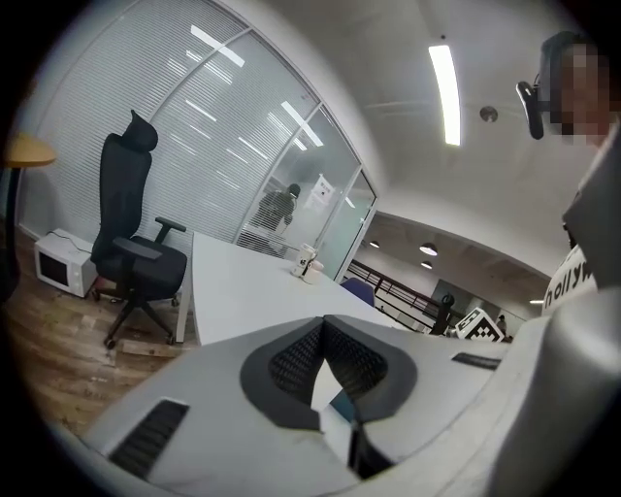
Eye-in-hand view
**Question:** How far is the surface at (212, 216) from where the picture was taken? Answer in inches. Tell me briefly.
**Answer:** The distance from the camera to the surface at (212, 216) is 42.0 in.

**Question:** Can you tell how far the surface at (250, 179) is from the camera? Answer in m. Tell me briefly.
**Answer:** From where the picture was taken, the surface at (250, 179) is about 1.168 m away.

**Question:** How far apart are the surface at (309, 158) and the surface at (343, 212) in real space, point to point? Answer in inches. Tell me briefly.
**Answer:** The real-world distance between the surface at (309, 158) and the surface at (343, 212) is approximately 39.1 in.

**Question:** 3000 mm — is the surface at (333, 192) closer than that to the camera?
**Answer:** Yep

